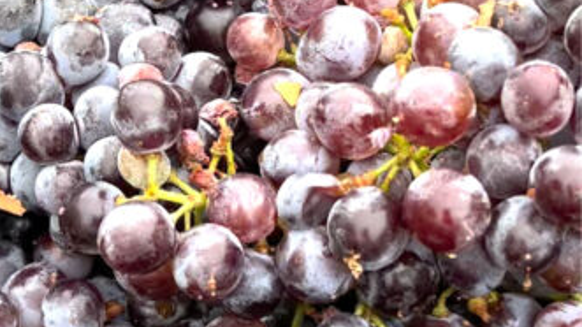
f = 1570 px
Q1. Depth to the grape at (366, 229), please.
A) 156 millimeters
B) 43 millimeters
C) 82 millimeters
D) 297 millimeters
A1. D)

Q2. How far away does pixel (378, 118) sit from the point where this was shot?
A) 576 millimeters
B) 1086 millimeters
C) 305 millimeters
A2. C)

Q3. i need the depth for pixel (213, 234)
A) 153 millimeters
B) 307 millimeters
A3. B)

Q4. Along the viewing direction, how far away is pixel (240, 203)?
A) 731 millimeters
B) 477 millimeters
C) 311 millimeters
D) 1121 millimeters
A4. C)

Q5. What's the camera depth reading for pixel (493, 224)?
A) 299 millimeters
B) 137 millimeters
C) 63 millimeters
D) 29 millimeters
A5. A)

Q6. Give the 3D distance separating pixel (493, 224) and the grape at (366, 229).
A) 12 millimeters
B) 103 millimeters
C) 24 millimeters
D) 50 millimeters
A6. C)

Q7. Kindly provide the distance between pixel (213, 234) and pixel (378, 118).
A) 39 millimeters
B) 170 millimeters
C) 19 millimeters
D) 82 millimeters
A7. A)

